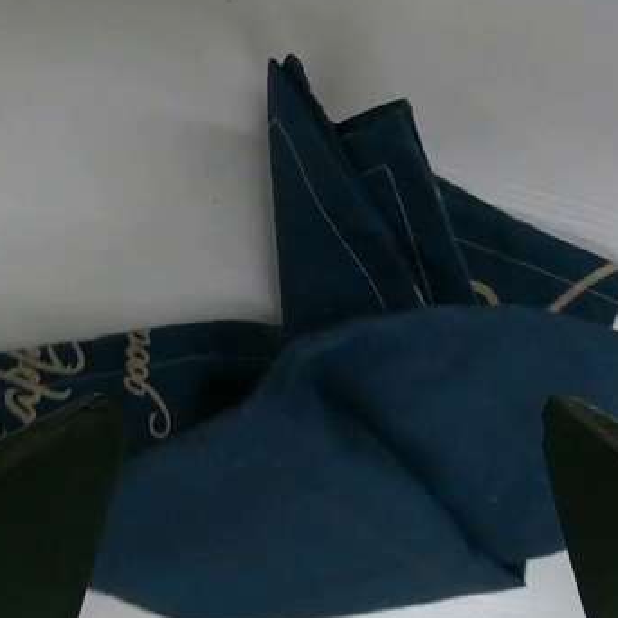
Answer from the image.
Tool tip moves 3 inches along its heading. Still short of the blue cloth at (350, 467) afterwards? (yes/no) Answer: no
